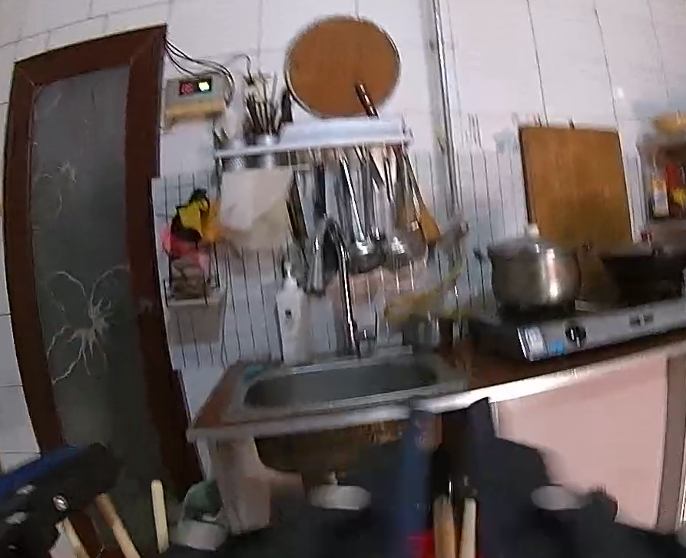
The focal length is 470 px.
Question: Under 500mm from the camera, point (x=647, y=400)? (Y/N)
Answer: N

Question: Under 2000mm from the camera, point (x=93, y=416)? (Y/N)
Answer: Y

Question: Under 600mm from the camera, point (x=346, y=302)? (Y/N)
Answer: N

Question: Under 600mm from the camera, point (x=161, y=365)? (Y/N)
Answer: N

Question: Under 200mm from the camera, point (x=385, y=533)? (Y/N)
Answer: Y

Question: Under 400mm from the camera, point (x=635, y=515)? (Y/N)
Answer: N

